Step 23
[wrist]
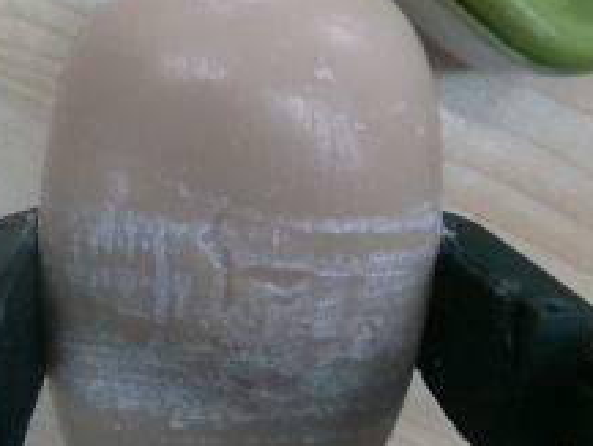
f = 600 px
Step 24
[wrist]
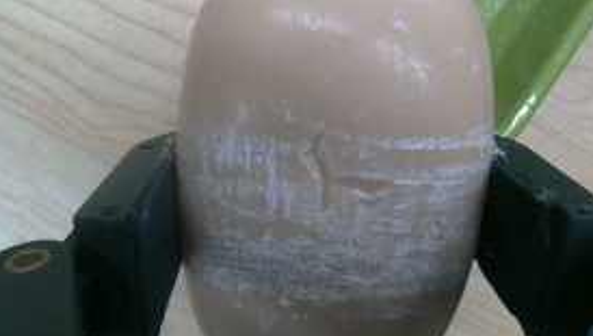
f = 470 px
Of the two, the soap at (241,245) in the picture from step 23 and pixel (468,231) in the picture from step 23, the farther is pixel (468,231) in the picture from step 23.
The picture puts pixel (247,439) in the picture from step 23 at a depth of 7.8 cm.
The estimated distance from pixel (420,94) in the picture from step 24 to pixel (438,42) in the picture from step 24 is 0.8 cm.
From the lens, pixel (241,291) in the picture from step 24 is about 8.0 cm away.
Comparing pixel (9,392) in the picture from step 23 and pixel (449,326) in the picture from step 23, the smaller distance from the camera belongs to pixel (9,392) in the picture from step 23.
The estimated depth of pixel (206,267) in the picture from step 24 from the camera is 8.2 cm.
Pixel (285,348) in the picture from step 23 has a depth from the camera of 7.5 cm.
